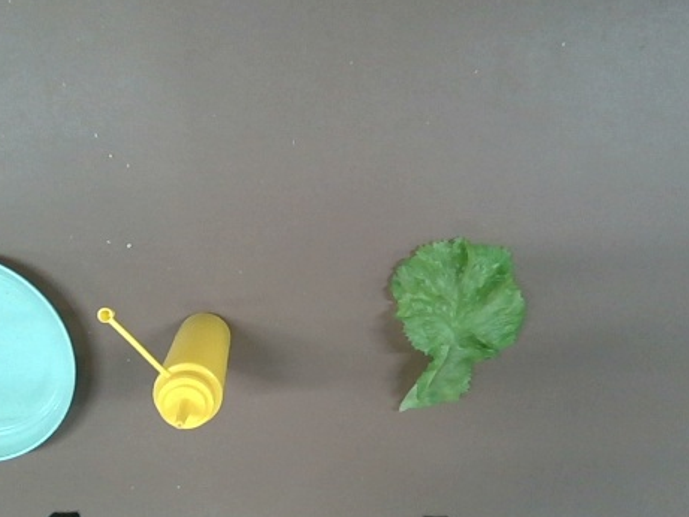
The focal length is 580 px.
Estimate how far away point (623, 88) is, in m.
0.48
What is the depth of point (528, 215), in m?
0.51
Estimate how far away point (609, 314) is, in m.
0.53
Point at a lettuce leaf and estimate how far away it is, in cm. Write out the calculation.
Location: (459, 298)
Opposite edges: (453, 240), (466, 390)
Span in the image = sqrt((466 - 453)^2 + (390 - 240)^2) = 151 px
True span: about 14.1 cm
Depth = focal length * true span / span in the image = 580 * 14.1 / 151 = 54.2 cm
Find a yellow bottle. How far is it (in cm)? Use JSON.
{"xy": [190, 384], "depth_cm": 38.6}
